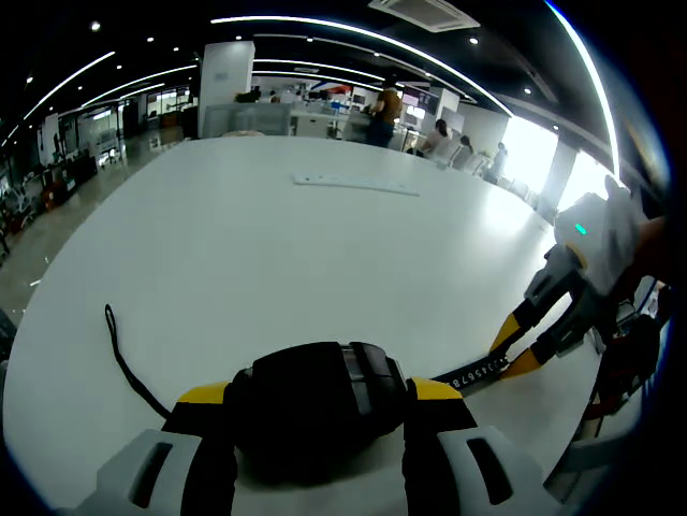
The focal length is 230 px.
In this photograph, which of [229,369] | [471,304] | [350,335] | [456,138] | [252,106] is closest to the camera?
[229,369]

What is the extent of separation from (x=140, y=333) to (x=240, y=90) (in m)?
5.753

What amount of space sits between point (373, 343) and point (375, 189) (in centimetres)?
37.3

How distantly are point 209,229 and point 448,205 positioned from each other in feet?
1.714

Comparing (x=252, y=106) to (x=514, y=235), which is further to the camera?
(x=252, y=106)

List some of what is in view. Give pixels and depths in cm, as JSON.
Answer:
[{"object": "black tape measure case", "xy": [312, 406], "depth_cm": 7.2}]

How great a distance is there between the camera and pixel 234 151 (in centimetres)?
58.6

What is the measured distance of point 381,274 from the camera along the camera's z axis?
10.00 inches

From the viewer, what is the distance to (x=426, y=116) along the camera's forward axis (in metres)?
2.775

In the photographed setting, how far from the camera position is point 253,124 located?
883mm

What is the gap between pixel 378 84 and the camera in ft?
14.713

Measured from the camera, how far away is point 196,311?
0.177 meters

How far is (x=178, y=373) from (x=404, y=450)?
17.4cm

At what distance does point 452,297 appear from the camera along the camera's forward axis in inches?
9.68

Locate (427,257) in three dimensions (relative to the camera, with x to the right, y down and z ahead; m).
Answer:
(0.138, -0.023, 0.299)

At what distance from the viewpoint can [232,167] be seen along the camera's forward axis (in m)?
0.461

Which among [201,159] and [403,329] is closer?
[403,329]

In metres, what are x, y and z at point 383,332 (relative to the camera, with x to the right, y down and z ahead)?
(0.049, 0.053, 0.195)
